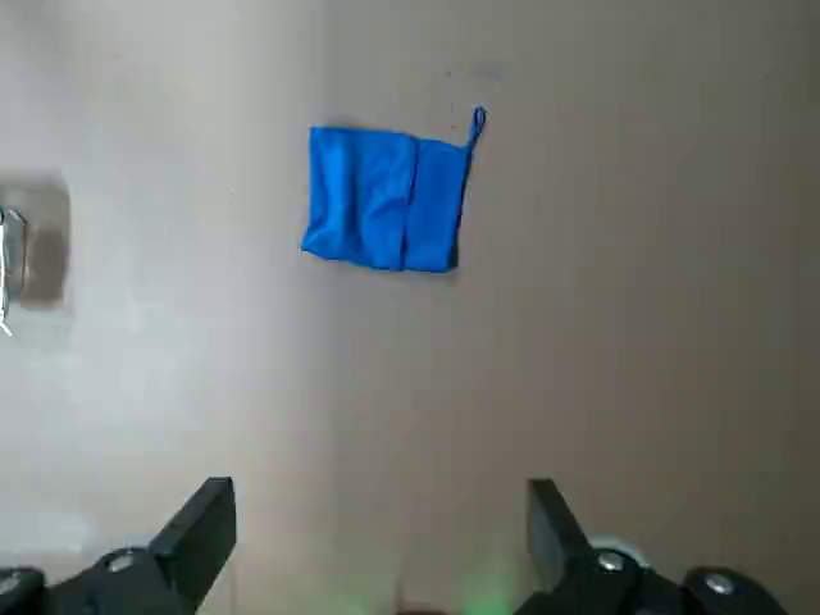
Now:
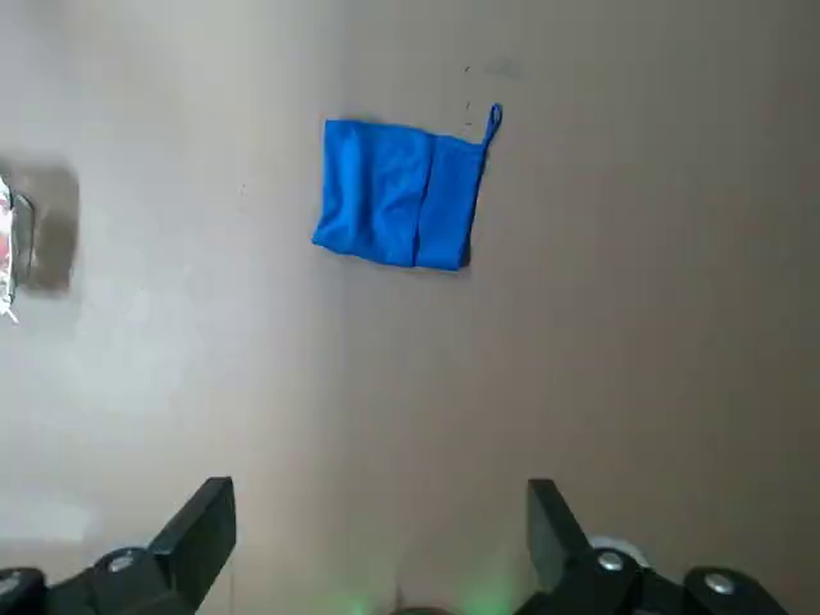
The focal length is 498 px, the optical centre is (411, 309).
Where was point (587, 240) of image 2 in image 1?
[574, 239]
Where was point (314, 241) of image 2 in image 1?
[303, 248]
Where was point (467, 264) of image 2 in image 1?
[455, 266]
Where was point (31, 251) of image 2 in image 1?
[24, 264]
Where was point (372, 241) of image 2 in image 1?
[360, 246]
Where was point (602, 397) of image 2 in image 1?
[594, 396]
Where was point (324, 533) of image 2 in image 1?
[322, 537]
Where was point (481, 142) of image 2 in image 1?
[465, 145]
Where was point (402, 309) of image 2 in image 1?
[393, 312]
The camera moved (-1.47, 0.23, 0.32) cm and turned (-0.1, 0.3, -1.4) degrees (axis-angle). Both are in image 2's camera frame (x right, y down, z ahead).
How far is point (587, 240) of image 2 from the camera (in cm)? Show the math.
In image 1: (574, 239)
Lens distortion: small
With the camera's turn undone = (574, 239) rotated by (0.1, -0.3, 1.4) degrees = (573, 242)
Shift in x = 573 − 587 = -14 px
Pixels from centre = 573 − 411 = 162 px
Depth = (focal length × move right − pixels from centre × move ahead) ÷ shift = (498 × (-1.47) − 162 × 0.32) ÷ (-14) = (-732.06 − 51.84) ÷ (-14) = -783.9 ÷ (-14) = 56.0 cm
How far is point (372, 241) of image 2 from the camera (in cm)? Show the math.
In image 1: (360, 246)
Lens distortion: small
With the camera's turn undone = (360, 246) rotated by (0.1, -0.3, 1.4) degrees = (359, 244)
Shift in x = 359 − 372 = -13 px
Pixels from centre = 359 − 411 = -52 px
Depth = (focal length × move right − pixels from centre × move ahead) ÷ shift = (498 × (-1.47) − (-52) × 0.32) ÷ (-13) = (-732.06 − (-16.64)) ÷ (-13) = -715.42 ÷ (-13) = 55.0 cm
